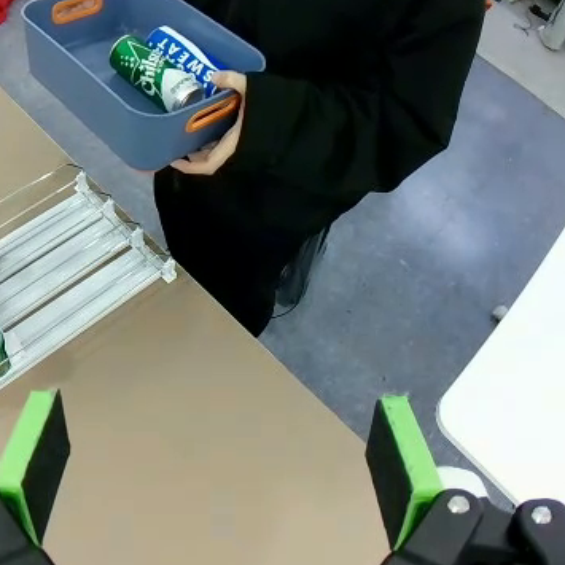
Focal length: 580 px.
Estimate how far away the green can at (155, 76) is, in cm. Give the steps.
Physical size ≈ 5.1 cm
Endpoints: (144, 93), (168, 59)
Size in pixels = √((168 − 144)² + (93 − 59)²) = 42 px
Depth = focal length × physical size ÷ size in pixels = 580 × 5.1 ÷ 42 = 70.4 cm
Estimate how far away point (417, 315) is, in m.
1.911
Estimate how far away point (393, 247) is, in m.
2.068
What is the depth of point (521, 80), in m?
2.870
